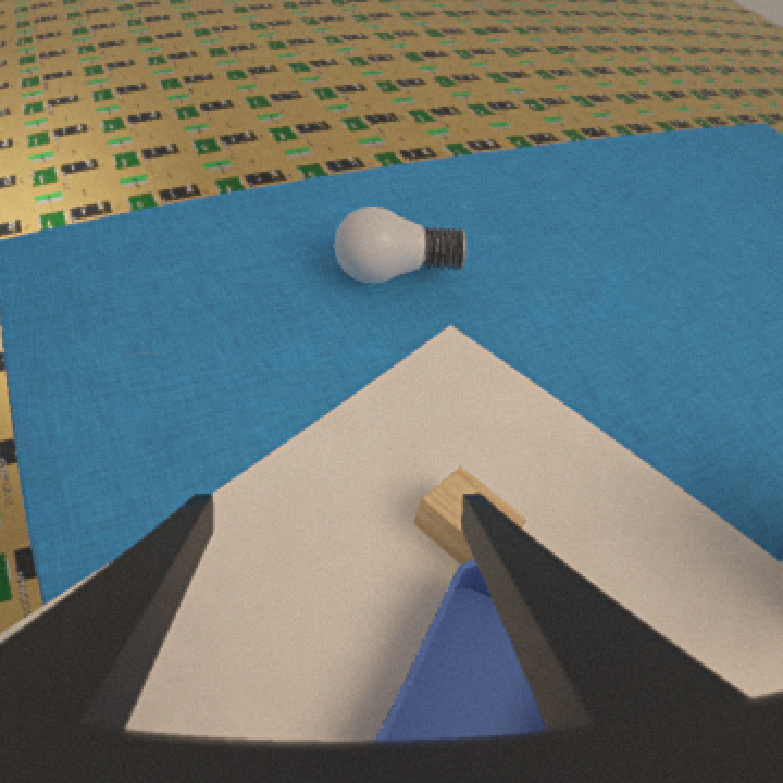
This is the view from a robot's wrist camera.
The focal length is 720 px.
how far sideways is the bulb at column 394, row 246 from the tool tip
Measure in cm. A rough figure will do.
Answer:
It's 3 centimeters right.
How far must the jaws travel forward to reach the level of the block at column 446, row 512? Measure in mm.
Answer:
Roughly 121 millimeters ahead of the tips.
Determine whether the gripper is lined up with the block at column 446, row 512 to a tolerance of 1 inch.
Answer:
no
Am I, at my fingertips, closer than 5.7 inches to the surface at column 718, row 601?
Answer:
no
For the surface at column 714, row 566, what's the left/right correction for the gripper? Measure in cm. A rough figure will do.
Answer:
About 18 centimeters right.
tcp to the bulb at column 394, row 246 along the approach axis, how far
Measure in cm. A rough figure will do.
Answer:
The bulb at column 394, row 246: 24 centimeters.
